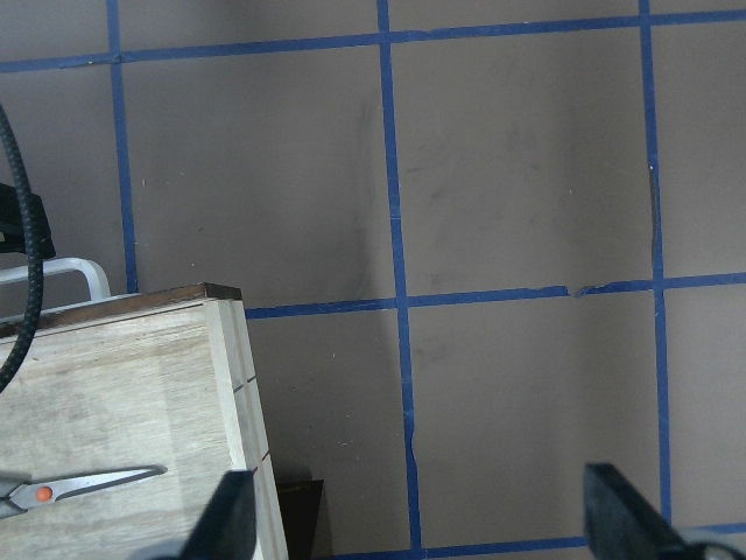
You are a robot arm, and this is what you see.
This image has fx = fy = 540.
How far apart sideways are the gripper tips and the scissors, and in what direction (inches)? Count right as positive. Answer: -10.1
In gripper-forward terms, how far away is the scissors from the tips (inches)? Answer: 7.6
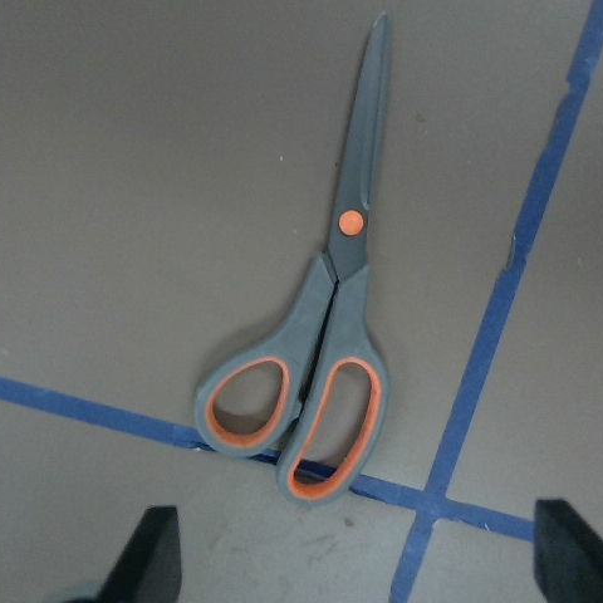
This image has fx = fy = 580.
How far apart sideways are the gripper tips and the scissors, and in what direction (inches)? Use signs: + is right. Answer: -0.3
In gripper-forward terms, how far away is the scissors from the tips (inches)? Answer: 3.7
